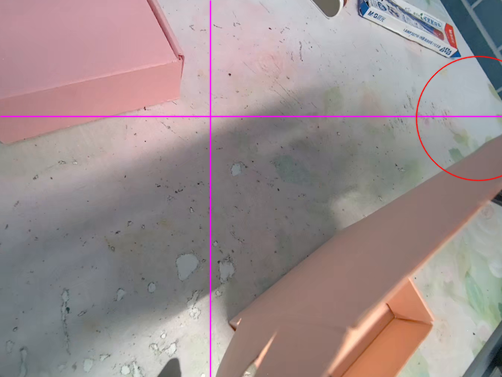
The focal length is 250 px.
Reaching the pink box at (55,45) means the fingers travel 13.2 centimetres to the left, 11.5 centimetres up and 15.9 centimetres forward.
